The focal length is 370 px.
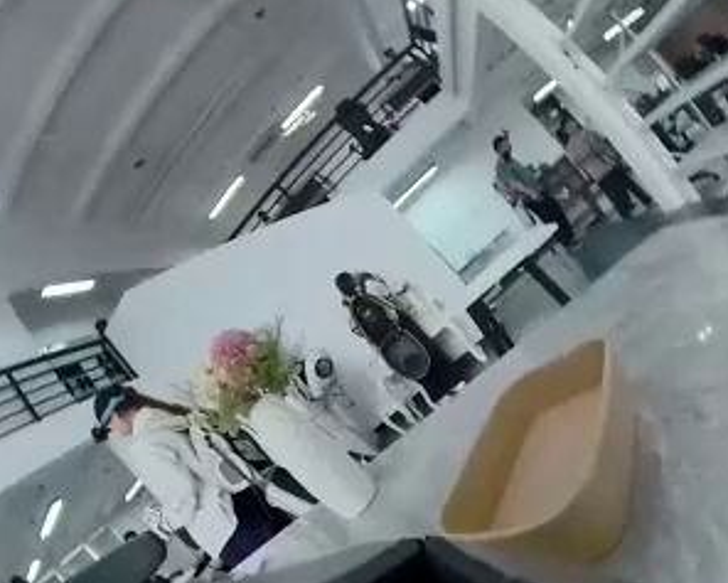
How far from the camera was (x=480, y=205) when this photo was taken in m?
5.498

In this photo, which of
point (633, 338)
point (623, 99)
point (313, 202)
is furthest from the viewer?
point (313, 202)

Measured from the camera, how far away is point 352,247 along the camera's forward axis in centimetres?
379.1

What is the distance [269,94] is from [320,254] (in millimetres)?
4783

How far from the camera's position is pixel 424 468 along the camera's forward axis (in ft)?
1.425

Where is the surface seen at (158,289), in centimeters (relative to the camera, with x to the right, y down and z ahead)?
(-247.6, -8.7, 435.3)

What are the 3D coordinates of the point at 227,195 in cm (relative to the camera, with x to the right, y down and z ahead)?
(-296.0, -210.9, 809.2)

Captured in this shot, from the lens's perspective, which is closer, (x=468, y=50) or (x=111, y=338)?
(x=468, y=50)

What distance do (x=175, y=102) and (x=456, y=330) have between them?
18.886 feet

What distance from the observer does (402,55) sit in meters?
4.913

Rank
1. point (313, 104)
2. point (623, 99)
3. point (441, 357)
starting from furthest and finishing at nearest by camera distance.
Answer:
point (313, 104) > point (441, 357) > point (623, 99)

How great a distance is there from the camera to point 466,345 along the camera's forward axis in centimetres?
332.3

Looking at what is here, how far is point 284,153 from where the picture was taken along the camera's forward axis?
8285 millimetres

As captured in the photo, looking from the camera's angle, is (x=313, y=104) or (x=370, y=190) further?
(x=313, y=104)

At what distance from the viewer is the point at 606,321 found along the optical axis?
35.5cm

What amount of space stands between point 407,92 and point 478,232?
7.463ft

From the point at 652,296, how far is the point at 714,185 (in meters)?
3.831

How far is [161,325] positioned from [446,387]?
3500mm

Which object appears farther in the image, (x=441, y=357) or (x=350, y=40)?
(x=350, y=40)

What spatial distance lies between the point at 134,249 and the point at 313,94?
15.035ft

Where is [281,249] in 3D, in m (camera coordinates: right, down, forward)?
(-0.860, -0.443, 3.954)

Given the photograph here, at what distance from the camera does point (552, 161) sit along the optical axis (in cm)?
515.5

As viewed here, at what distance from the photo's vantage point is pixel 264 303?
400.4 centimetres
